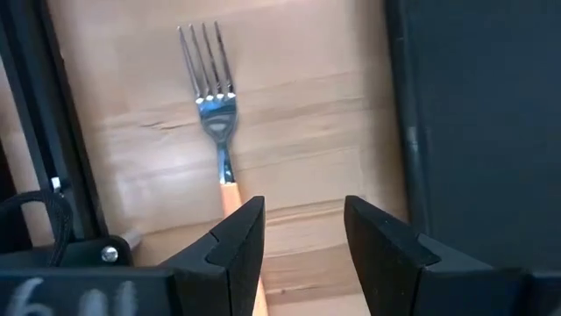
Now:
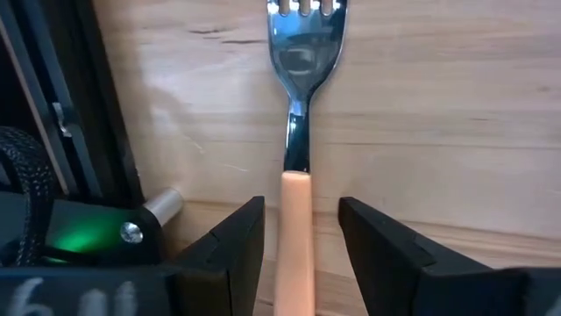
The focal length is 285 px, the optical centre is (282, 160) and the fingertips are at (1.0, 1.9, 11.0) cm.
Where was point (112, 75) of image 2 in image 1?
[89, 159]
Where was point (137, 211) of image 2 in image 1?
[113, 237]
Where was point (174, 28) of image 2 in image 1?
[132, 125]
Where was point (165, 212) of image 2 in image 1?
[130, 242]
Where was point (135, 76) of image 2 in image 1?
[105, 156]
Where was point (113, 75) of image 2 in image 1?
[89, 159]
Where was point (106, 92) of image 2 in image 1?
[86, 168]
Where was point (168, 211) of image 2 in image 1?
[132, 241]
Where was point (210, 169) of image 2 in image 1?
[161, 207]
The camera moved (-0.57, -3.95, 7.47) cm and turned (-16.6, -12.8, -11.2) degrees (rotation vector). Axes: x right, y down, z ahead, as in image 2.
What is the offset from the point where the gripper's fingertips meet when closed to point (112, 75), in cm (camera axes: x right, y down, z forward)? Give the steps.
Same point in image 1: (89, 159)
Lens distortion: small
Without the rotation = (89, 159) rotated by (16.6, 12.8, 11.2) degrees = (174, 49)
Disparity in x = 174 - 112 = 62 px
Pixels from centre = 174 - 282 = -108 px
Depth = (focal length * move right - pixels from centre * move ahead) / disparity = (285 * (-0.57) - (-108) * 7.47) / 62 = (-162.45 - (-806.76)) / 62 = 644.31 / 62 = 10.4 cm
Right of the camera = (x - centre x) * depth / focal length = (112 - 282) * 10.4 / 285 = -6.2 cm
Down from the camera = (y - centre y) * depth / focal length = (75 - 160) * 10.4 / 285 = -3.1 cm
Offset = (right, down, depth) - fingertips = (-6.2, -3.1, 10.4) - (1.0, 1.9, 11.0) = (-7.2, -5.0, -0.6) cm
Would the fingertips close on that exact spot? no
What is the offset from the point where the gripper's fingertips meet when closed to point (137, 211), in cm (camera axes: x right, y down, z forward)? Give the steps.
Same point in image 1: (113, 237)
Lens distortion: small
Without the rotation = (113, 237) rotated by (16.6, 12.8, 11.2) degrees = (190, 125)
Disparity in y = 125 - 211 = -86 px
Pixels from centre = 125 - 160 = -35 px
Depth = (focal length * move down - pixels from centre * move ahead) / disparity = (285 * (-3.95) - (-35) * 7.47) / (-86) = (-1125.75 - (-261.45)) / (-86) = -864.3 / (-86) = 10.0 cm
Right of the camera = (x - centre x) * depth / focal length = (137 - 282) * 10.0 / 285 = -5.1 cm
Down from the camera = (y - centre y) * depth / focal length = (211 - 160) * 10.0 / 285 = 1.8 cm
Offset = (right, down, depth) - fingertips = (-5.1, 1.8, 10.0) - (1.0, 1.9, 11.0) = (-6.1, -0.1, -1.0) cm
Would the fingertips close on that exact spot? no
